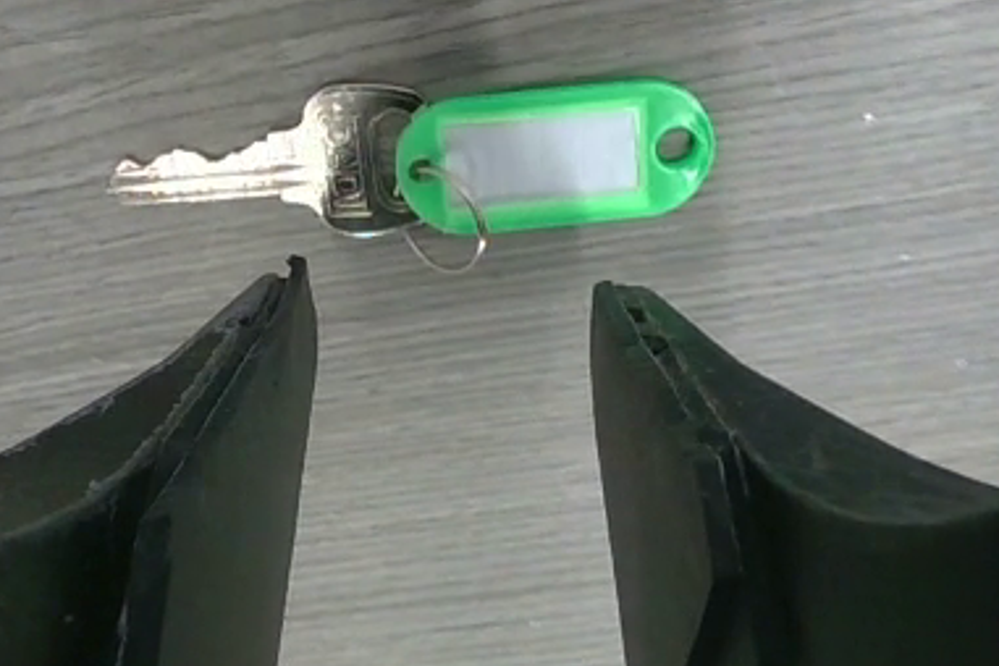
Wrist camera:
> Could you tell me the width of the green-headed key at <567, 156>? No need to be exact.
22 mm
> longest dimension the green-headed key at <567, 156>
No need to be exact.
49 mm
